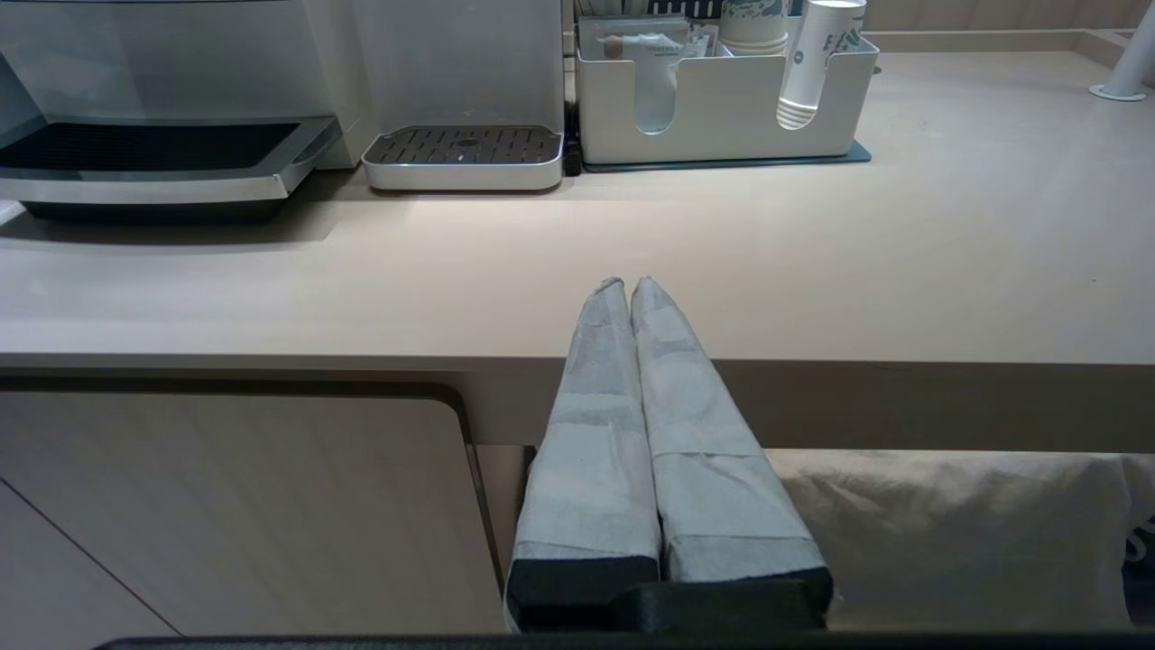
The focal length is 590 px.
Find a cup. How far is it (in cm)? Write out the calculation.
Pixel: (752, 30)
Edges: (720, 26), (786, 26)
Apparent size = 786 - 720 = 66 px
Physical size: about 6.5 cm
Distance = focal length * physical size / apparent size = 590 * 6.5 / 66 = 58.1 cm
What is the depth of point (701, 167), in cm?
58.7
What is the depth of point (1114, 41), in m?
0.81
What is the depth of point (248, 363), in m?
0.39
